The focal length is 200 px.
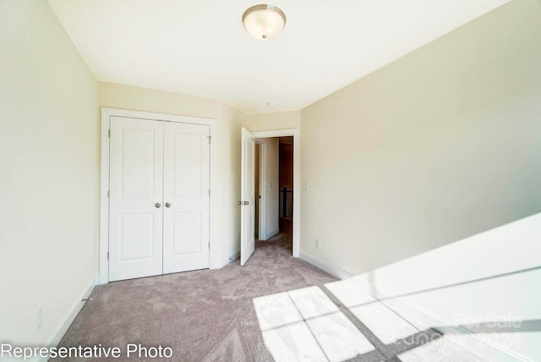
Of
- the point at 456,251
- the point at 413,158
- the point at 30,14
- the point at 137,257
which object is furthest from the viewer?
the point at 137,257

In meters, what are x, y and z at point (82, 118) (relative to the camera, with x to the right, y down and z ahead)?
(-1.90, -0.63, 2.06)

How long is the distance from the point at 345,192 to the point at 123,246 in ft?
9.56

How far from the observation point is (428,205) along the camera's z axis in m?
1.79

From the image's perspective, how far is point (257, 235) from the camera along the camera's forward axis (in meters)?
4.64

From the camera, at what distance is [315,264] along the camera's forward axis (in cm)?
305

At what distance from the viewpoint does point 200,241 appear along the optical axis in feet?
9.69

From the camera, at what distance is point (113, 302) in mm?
2119

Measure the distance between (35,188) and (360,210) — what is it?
2.83m

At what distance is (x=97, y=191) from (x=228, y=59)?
7.23 ft

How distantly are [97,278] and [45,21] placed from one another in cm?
257

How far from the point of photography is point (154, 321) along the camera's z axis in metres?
1.83

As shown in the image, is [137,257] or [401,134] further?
[137,257]

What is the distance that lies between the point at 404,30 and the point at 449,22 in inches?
11.8

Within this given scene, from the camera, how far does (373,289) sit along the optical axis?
2.21 m

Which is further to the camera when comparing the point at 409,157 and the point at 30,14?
the point at 409,157

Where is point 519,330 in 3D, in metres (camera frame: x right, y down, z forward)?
(1.59, 0.95, 1.30)

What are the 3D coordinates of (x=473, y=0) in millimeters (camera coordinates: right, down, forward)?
(1350, -1198, 1354)

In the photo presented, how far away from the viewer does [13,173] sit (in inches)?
44.4

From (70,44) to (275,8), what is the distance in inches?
71.0

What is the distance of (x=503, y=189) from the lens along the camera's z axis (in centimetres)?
139

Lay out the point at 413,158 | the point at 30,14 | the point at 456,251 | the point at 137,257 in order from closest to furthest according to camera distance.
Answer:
1. the point at 30,14
2. the point at 456,251
3. the point at 413,158
4. the point at 137,257

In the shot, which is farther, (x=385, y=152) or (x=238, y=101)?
(x=238, y=101)
